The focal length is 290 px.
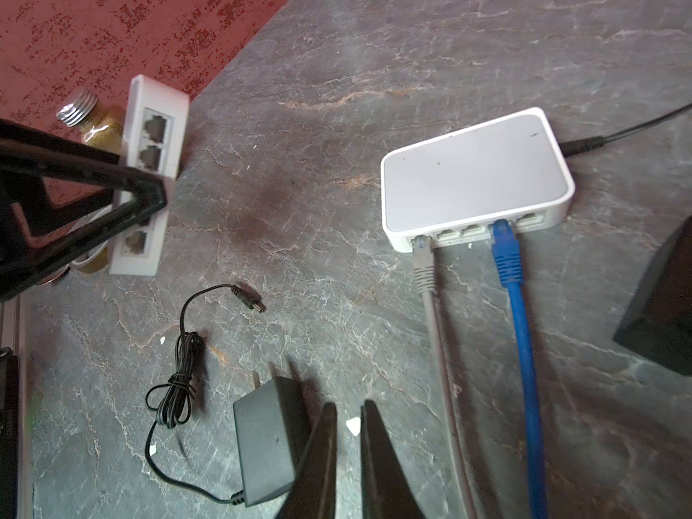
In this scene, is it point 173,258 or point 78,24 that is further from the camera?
point 78,24

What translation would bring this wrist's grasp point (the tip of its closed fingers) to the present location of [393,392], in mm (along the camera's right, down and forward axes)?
(28, 21, 70)

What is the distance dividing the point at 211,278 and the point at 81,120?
21.7 cm

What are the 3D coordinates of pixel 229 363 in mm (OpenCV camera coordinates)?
(-87, 72, 219)

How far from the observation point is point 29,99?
397 millimetres

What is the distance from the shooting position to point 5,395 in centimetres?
30.2

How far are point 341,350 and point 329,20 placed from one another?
1.382 feet

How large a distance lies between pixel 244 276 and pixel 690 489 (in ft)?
0.867

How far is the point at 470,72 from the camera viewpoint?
24.6cm

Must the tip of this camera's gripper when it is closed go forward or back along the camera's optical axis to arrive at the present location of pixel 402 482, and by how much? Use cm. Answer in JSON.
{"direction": "back", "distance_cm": 3.2}

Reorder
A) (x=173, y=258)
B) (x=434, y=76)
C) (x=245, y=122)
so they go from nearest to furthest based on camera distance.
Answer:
(x=434, y=76), (x=173, y=258), (x=245, y=122)

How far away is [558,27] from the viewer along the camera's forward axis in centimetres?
22.9

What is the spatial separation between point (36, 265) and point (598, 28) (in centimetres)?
37.2

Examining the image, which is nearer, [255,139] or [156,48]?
[255,139]

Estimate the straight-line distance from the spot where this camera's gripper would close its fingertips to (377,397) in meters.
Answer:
0.079

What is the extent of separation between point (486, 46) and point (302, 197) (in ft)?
0.672

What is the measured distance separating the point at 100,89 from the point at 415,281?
1.827ft

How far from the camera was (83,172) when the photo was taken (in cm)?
13.4

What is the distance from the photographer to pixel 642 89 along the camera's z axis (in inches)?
7.12

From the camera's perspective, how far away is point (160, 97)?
0.168 m

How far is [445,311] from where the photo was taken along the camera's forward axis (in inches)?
6.79

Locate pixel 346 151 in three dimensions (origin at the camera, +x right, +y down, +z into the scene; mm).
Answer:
(0, -93, 267)

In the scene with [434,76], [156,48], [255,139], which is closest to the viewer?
[434,76]

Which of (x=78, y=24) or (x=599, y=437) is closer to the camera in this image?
(x=599, y=437)

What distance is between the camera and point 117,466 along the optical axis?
219 millimetres

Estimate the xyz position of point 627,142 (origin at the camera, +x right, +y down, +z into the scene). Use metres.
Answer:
(0.166, -0.065, 0.171)

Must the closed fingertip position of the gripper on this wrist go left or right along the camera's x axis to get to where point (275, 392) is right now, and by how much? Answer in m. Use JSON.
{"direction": "left", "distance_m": 0.039}
